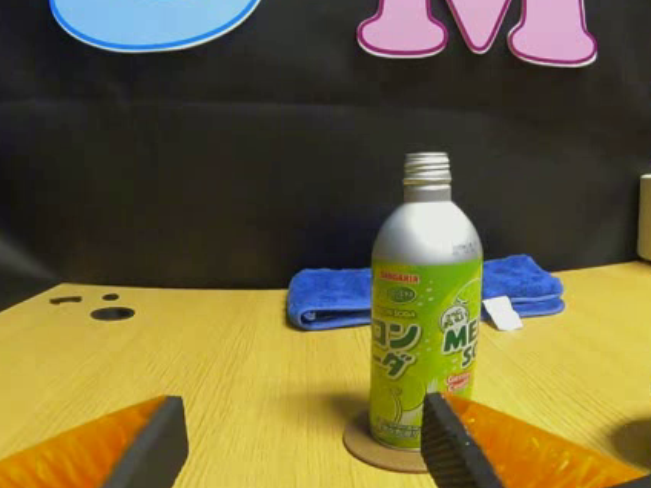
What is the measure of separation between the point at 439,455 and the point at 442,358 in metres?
0.150

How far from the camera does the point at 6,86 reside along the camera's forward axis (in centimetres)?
52.4

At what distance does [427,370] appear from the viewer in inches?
10.89

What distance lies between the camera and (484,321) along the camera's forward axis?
1.847 feet

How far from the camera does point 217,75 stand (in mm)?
565

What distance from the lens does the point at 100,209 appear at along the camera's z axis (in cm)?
61.8

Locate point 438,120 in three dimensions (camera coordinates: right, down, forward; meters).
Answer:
(0.153, -0.185, 0.626)

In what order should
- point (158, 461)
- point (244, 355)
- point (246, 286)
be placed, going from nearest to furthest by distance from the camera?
point (158, 461) < point (244, 355) < point (246, 286)

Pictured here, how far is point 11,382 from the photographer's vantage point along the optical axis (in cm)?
36.5

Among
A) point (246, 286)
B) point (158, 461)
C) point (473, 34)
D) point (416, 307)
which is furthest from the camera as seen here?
point (246, 286)

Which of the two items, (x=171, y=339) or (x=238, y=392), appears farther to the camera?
(x=171, y=339)

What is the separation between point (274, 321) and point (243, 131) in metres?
0.272

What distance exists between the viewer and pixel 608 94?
637 millimetres

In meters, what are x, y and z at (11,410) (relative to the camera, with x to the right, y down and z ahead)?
(-0.247, 0.165, 0.318)

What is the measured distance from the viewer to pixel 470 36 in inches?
22.57

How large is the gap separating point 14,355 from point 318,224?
429mm

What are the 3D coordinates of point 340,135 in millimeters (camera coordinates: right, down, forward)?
(19, -158, 618)

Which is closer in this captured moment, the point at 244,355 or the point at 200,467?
the point at 200,467

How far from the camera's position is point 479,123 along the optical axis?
2.086ft

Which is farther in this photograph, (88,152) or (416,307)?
(88,152)

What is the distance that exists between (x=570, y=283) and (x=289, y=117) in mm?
504

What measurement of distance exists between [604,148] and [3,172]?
0.897 m

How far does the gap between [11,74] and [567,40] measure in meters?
0.784
